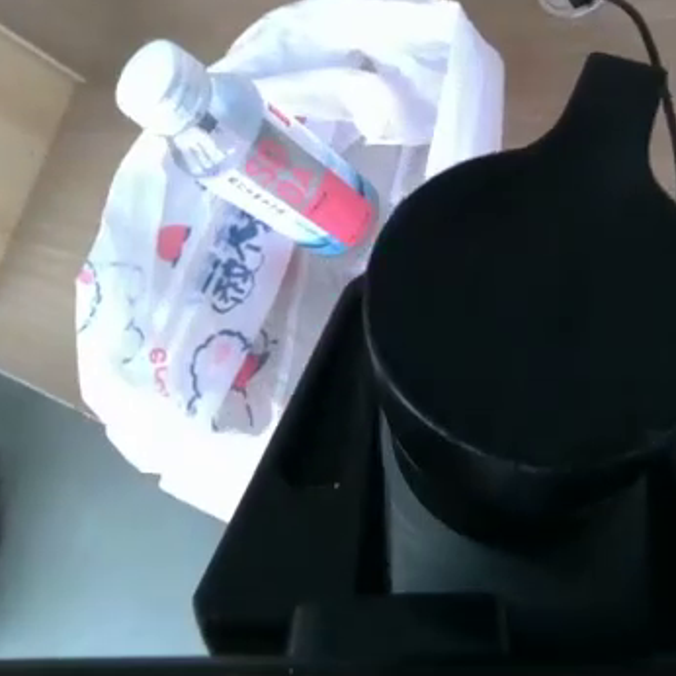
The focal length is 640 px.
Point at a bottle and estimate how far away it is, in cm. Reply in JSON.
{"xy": [245, 149], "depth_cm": 31.6}
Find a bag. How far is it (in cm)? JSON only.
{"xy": [206, 297], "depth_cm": 45.8}
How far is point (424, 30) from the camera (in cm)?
37.3
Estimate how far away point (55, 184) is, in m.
0.690
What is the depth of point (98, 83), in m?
0.708
